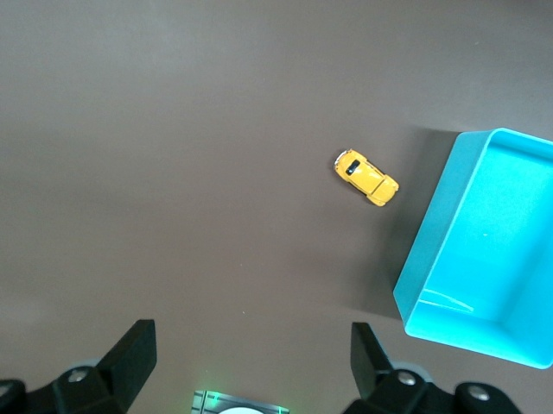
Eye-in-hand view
If you push the turquoise bin at (473,291) toward the centre of the photo, on which side of it are you, right or left?
=> right
What sign is the turquoise bin at (473,291)'s horizontal offset from centre if rightward counts as positive, positive or negative?
=> positive
